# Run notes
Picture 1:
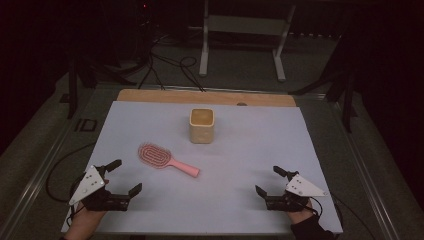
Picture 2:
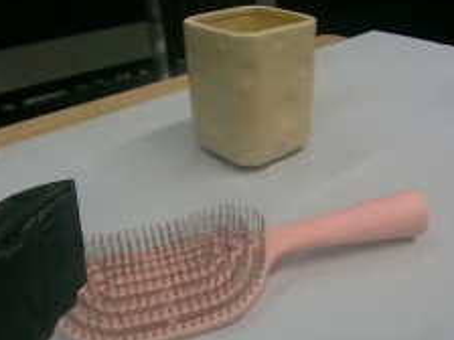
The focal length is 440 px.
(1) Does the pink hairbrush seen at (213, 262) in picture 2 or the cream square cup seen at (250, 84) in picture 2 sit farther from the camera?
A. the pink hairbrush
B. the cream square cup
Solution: B. the cream square cup
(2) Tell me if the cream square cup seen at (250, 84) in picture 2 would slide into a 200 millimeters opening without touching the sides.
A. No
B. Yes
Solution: B. Yes
